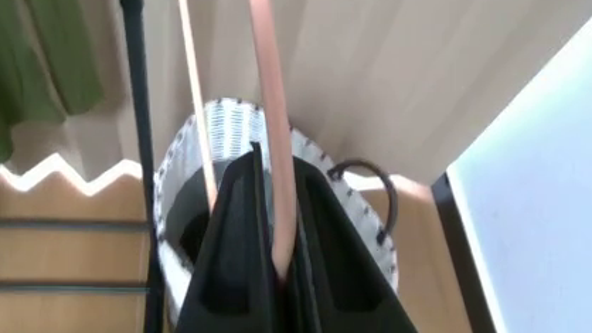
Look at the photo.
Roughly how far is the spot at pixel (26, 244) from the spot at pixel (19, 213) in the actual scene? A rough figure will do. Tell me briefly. Roughly 8 cm in a straight line.
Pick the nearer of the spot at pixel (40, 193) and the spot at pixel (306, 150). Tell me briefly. The spot at pixel (306, 150) is closest.
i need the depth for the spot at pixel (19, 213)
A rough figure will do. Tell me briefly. Maybe 99 cm.
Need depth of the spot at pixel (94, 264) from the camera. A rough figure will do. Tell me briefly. Roughly 99 cm from the viewpoint.
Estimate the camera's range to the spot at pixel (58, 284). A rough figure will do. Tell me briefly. Around 94 cm.
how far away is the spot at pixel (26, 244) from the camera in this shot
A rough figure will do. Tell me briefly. Somewhere near 97 cm.
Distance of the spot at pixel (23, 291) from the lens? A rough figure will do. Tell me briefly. 92 cm, roughly.
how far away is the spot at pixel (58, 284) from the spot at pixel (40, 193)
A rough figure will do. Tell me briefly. It's about 23 cm.
